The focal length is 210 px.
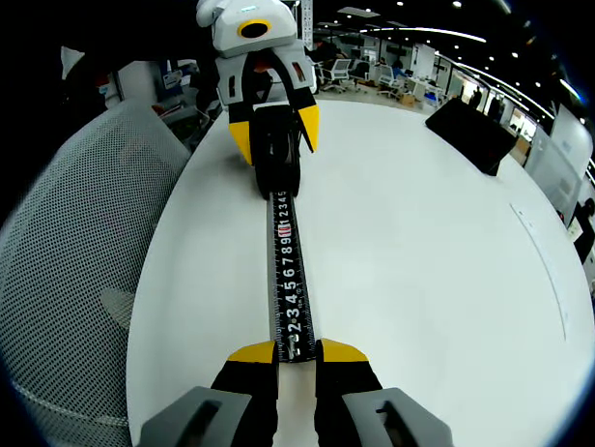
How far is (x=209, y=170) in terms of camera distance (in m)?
0.258

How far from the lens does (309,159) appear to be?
0.265 metres

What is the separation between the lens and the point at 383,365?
0.353 feet

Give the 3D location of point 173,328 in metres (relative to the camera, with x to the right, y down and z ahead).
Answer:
(-0.099, 0.081, 0.124)

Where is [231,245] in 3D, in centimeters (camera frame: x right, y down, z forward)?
(-5.9, 1.9, 17.6)

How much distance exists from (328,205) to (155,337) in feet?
0.670

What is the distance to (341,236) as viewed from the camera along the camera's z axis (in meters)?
0.180

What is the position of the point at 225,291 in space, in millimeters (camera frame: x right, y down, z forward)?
(-57, 53, 147)

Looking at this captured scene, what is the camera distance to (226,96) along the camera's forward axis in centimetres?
17.9

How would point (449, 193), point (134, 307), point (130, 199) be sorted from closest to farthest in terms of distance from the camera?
point (134, 307) < point (130, 199) < point (449, 193)

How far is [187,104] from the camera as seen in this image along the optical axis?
3.213 ft

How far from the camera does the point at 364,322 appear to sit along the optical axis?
0.130 m

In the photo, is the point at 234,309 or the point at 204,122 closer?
the point at 234,309

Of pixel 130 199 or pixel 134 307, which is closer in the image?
pixel 134 307

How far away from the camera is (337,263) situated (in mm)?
163

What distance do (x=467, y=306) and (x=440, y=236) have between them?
0.080m

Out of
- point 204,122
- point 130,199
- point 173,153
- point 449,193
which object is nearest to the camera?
point 130,199

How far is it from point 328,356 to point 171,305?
13.4 centimetres

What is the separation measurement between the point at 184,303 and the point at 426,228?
0.240 metres

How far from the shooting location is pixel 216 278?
0.509 ft

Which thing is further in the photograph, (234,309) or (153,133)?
(153,133)

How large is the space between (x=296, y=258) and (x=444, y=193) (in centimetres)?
22.5

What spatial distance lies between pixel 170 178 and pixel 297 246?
24.2cm
